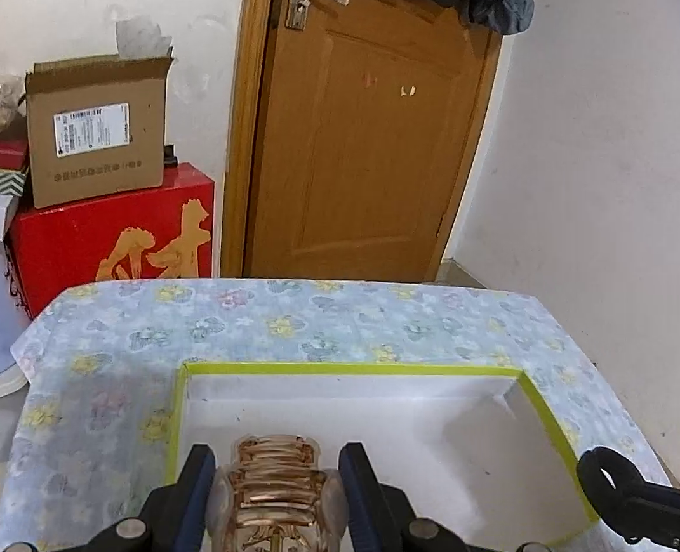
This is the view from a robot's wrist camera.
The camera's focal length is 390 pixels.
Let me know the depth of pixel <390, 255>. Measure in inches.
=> 54.2 inches
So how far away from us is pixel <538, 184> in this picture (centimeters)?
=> 123.6 centimeters
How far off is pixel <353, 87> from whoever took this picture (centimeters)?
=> 93.3 centimeters
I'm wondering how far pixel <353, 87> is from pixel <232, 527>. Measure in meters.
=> 1.018 meters
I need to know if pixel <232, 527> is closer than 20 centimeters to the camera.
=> Yes
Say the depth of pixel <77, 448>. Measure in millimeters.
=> 186 millimeters
